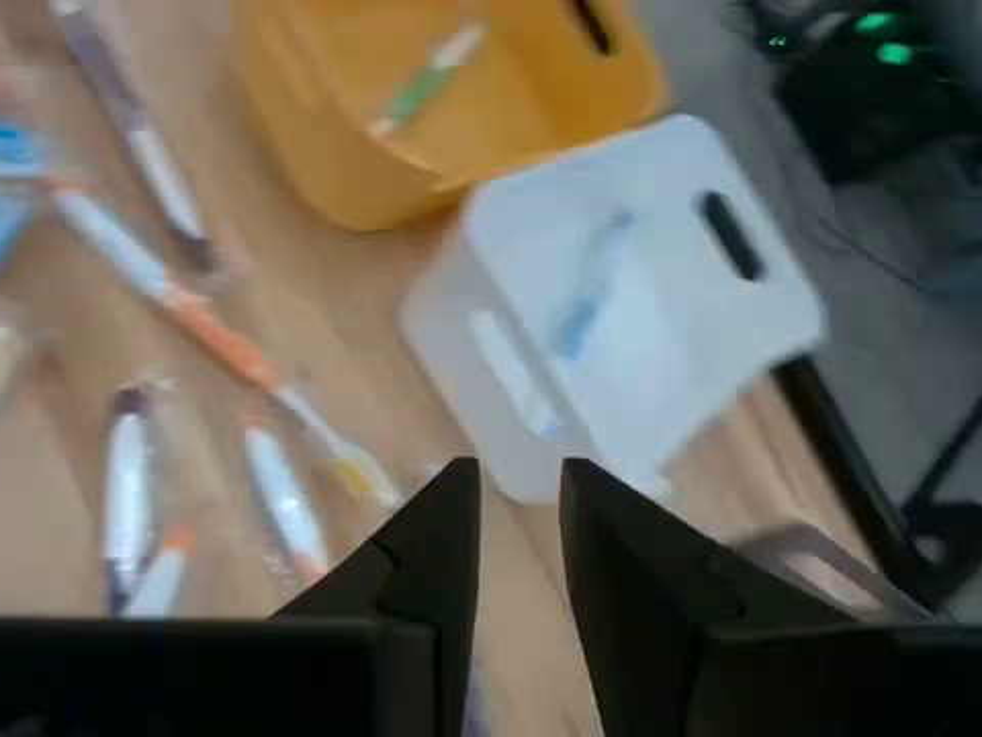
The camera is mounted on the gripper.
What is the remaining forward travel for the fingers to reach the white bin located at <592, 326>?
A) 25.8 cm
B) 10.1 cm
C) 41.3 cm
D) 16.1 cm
A)
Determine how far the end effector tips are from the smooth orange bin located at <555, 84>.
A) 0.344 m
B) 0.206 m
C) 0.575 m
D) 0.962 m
A)
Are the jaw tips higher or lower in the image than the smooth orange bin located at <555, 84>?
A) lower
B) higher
A)
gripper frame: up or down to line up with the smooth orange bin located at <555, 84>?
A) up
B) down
A)
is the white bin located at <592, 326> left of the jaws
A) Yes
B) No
B)
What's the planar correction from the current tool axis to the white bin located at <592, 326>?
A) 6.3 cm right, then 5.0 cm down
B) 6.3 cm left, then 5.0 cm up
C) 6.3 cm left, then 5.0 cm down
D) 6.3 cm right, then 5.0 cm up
A)
